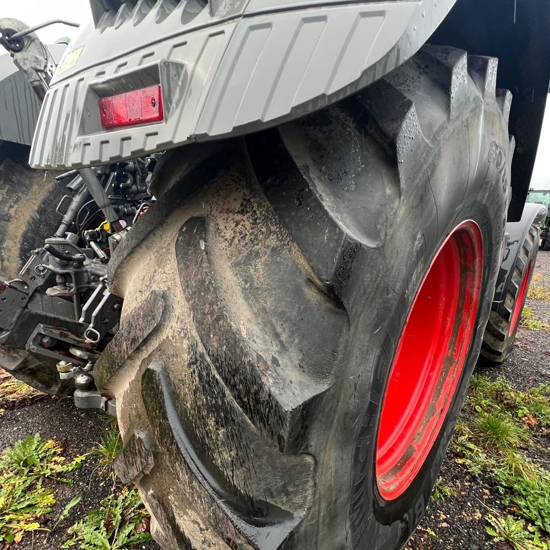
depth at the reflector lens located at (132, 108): 94.5 cm.
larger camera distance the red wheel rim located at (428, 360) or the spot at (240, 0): The red wheel rim located at (428, 360).
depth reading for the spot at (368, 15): 84.4 cm.
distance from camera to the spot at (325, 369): 97.5 cm.
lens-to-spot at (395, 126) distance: 97.7 cm.
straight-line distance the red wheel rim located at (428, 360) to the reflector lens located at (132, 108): 131.1 cm.
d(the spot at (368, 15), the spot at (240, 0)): 23.9 cm.
